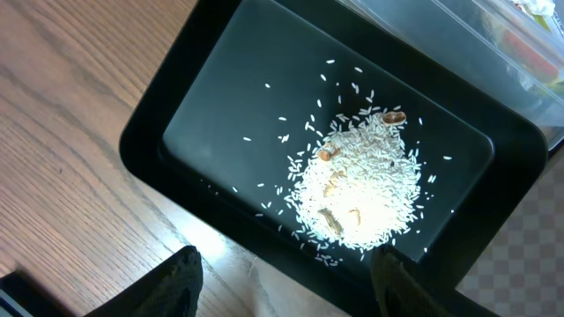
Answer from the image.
- In the wrist camera image, what side-to-side and up-down translation aligns the tool tip with the black tray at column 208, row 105 (mm)?
- left by 65 mm and up by 5 mm
- Along the approach direction, how far is the black tray past the fingertips (mm)?
- around 172 mm
